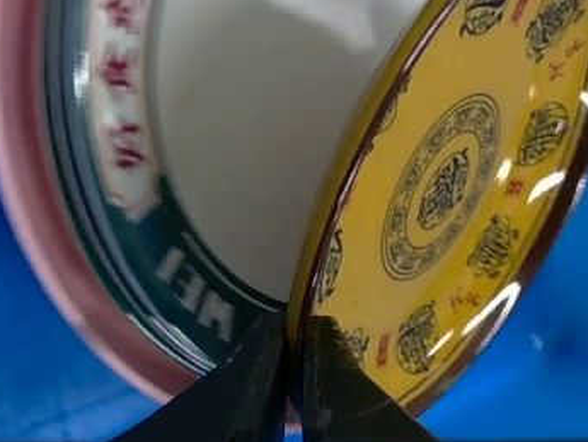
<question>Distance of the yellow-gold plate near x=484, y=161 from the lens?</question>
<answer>The yellow-gold plate near x=484, y=161 lies at roughly 19.6 cm from the camera.</answer>
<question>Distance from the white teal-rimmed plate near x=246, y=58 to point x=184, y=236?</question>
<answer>The segment joining point x=184, y=236 and the white teal-rimmed plate near x=246, y=58 has a length of 5.4 cm.</answer>
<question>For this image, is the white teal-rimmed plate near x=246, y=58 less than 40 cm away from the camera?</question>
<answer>Yes</answer>
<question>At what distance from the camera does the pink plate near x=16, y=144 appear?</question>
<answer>The pink plate near x=16, y=144 lies at roughly 13.6 cm from the camera.</answer>
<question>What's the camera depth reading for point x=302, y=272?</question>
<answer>From the lens, point x=302, y=272 is about 13.0 cm away.</answer>
